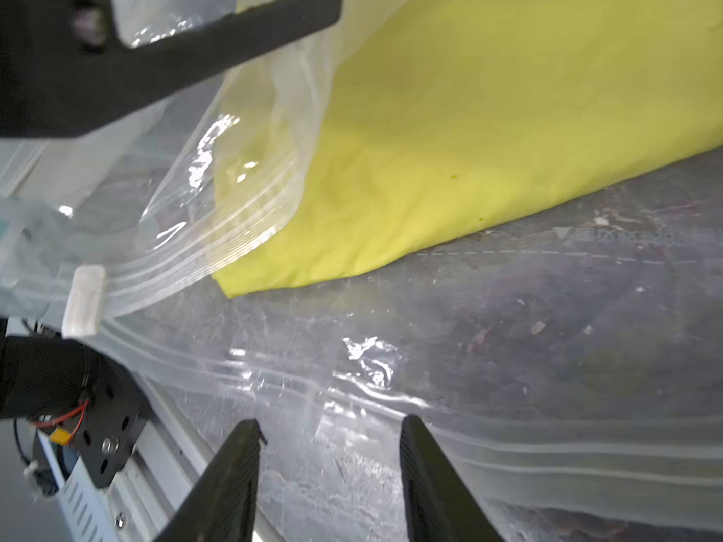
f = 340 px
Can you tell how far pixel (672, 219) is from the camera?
About 16.0 cm.
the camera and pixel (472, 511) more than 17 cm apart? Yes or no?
No.
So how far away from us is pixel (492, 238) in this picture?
About 18.9 cm.
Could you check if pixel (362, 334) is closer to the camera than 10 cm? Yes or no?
No.
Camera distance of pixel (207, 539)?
About 6.0 cm.
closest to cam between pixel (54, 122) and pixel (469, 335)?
Pixel (54, 122).
